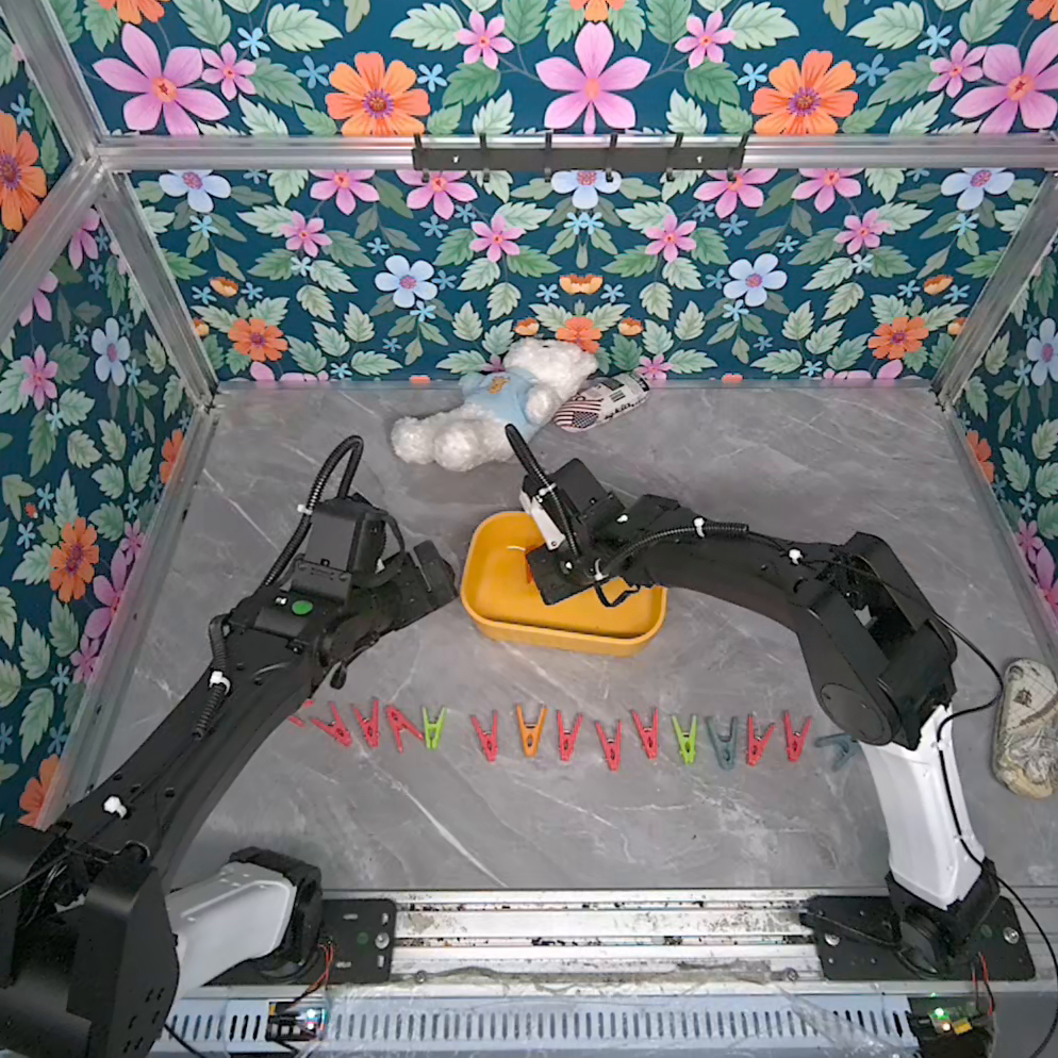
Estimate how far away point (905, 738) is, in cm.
54.9
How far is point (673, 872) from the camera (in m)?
0.797
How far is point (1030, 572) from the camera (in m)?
1.070
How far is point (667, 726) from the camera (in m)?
0.886
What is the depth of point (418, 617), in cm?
76.0
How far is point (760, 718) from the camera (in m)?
0.898
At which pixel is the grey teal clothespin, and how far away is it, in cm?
(724, 747), 86.1 cm
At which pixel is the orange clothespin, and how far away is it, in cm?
(529, 731), 87.4 cm
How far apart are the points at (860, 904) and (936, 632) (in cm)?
37.0
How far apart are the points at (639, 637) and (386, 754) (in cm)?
31.3
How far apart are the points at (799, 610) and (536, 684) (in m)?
0.448
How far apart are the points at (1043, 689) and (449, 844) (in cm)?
68.2
